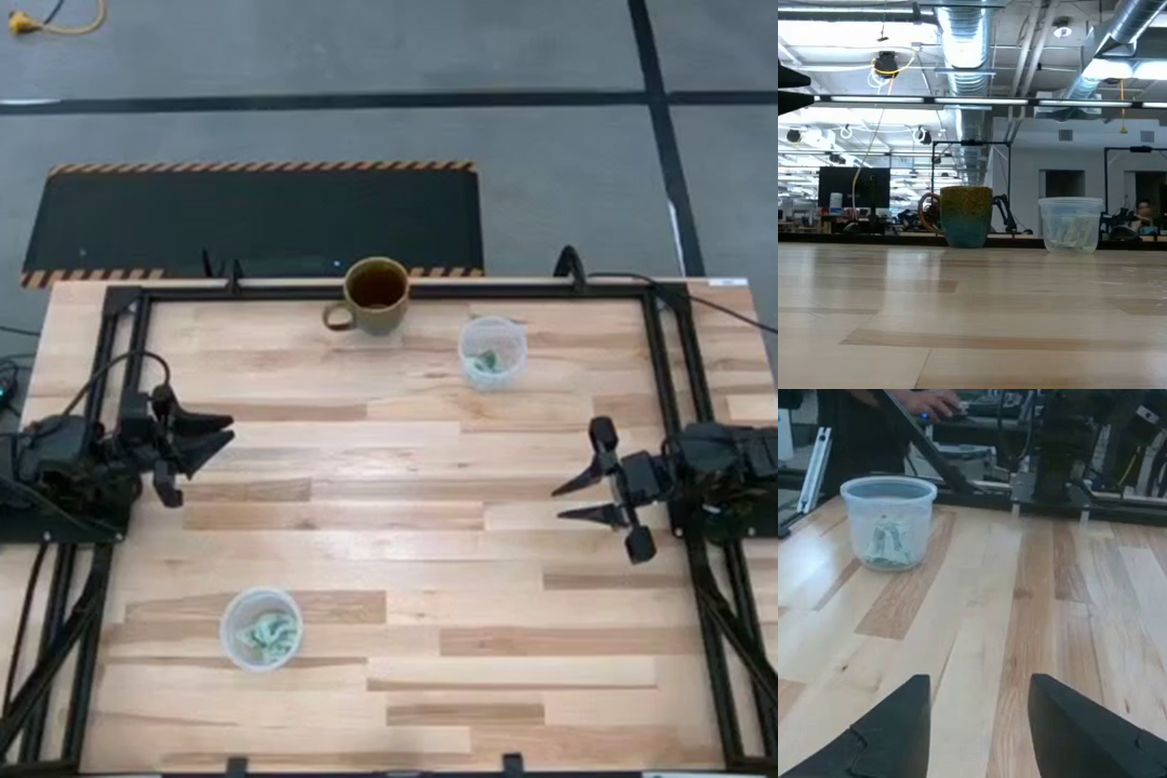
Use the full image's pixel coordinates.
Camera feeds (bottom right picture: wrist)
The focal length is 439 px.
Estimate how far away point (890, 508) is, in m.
0.445
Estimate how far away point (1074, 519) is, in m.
0.677
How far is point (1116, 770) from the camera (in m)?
0.064
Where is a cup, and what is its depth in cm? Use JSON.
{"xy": [888, 523], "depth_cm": 45.5}
